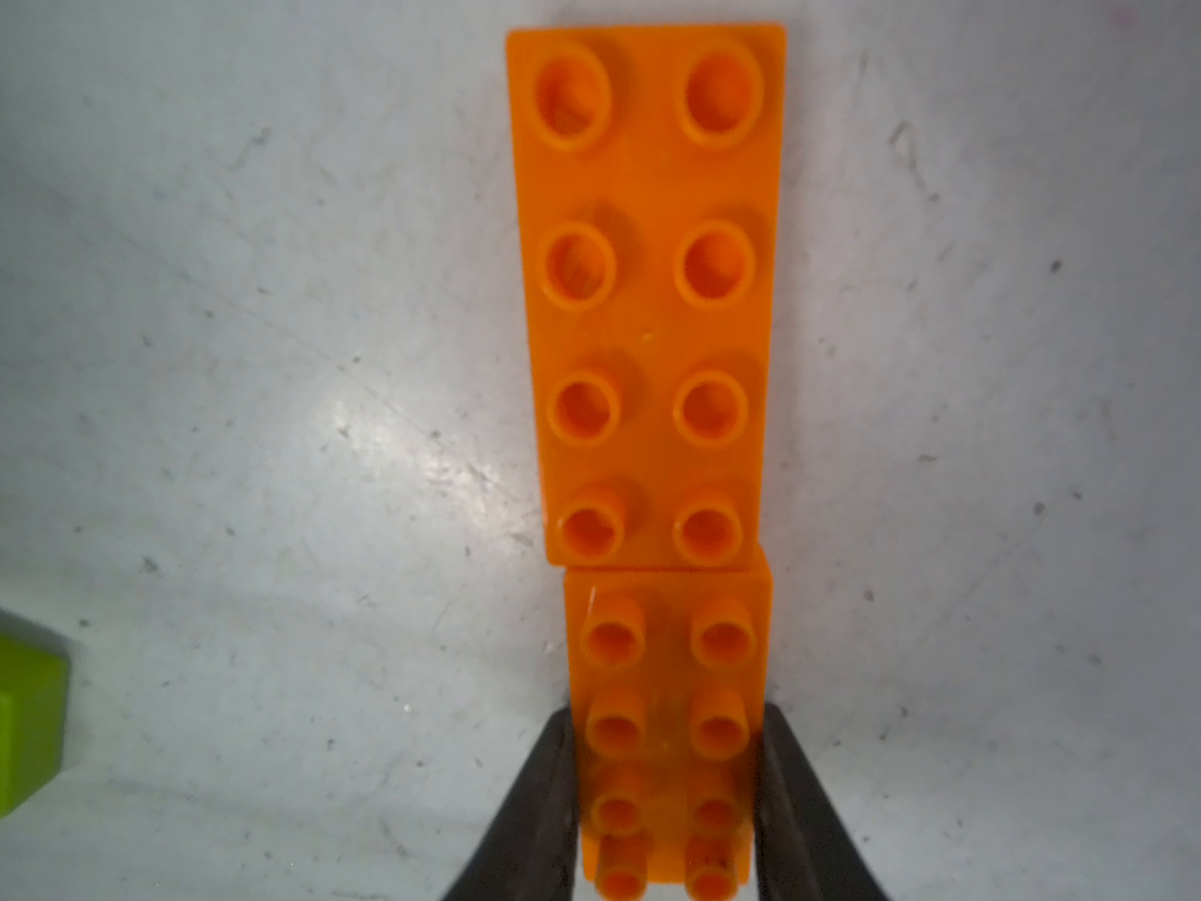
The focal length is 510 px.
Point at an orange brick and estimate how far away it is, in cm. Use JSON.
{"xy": [645, 110], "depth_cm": 5.8}
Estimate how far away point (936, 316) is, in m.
0.073
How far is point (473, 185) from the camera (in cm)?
7.0
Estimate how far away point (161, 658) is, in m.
0.095
